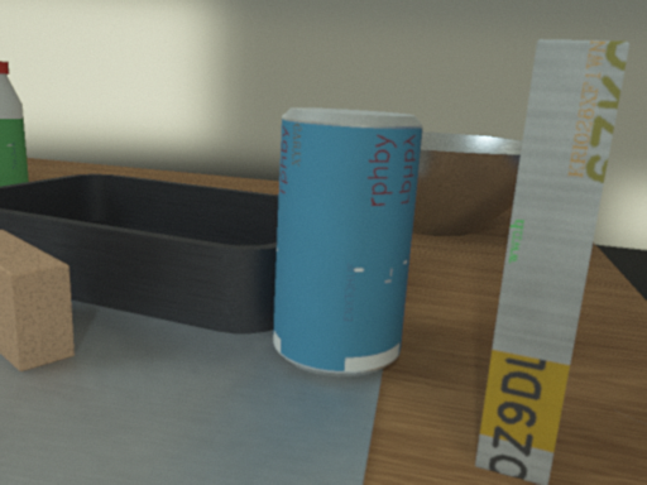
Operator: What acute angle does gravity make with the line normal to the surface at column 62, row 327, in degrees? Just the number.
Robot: 90
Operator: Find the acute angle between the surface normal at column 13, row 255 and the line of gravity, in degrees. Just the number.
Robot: 0
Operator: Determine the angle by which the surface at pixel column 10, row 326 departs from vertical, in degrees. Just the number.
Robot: 0
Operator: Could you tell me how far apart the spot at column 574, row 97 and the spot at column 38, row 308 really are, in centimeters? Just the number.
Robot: 23.3
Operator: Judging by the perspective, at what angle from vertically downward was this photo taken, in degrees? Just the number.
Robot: 75
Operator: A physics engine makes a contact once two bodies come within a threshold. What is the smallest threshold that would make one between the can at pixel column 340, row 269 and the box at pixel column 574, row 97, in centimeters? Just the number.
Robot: 5.0
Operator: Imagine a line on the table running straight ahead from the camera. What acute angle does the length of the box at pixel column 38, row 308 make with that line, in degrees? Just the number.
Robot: 48
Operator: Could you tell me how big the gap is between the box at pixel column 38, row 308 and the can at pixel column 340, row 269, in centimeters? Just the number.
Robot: 9.6
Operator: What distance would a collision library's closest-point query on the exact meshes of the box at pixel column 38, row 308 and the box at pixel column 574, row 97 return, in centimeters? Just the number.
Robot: 19.0
